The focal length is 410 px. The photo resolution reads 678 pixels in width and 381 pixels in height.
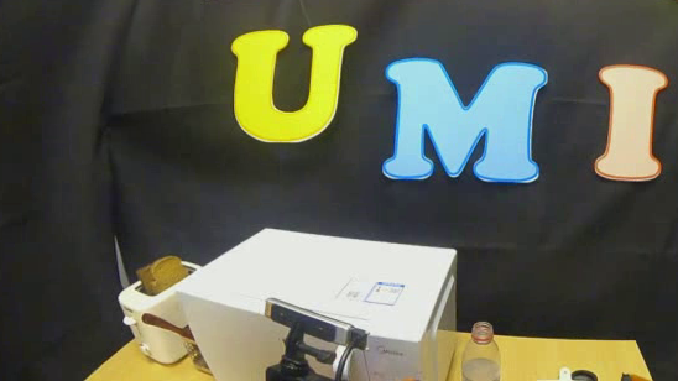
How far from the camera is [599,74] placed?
0.662 meters

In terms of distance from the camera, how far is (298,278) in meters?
0.604

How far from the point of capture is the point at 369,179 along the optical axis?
86.5cm

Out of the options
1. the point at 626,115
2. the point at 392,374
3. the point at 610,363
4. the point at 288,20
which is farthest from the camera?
the point at 288,20

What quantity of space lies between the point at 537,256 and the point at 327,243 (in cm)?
44.0

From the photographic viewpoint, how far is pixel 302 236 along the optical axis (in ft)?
2.533

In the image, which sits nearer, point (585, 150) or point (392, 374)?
point (392, 374)

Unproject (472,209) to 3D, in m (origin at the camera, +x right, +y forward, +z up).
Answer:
(0.277, 0.790, -0.045)

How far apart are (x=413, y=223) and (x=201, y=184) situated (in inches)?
23.13

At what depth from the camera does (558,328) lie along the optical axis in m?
0.734

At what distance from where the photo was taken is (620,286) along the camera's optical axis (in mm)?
673

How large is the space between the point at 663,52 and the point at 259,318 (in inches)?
38.28

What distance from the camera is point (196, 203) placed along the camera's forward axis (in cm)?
104.7

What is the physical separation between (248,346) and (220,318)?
6.4 centimetres

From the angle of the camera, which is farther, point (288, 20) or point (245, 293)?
point (288, 20)

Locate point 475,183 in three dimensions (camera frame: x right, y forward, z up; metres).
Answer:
(0.281, 0.781, 0.017)

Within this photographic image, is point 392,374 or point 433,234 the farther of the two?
point 433,234

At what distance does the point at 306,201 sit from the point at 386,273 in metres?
0.386

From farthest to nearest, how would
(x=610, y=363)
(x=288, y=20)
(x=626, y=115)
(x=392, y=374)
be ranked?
(x=288, y=20)
(x=626, y=115)
(x=610, y=363)
(x=392, y=374)

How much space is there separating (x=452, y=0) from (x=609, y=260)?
0.746 metres

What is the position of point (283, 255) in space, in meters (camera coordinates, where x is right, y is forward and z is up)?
(-0.103, 0.698, -0.124)

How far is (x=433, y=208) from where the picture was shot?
820 mm

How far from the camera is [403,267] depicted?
1.995 ft
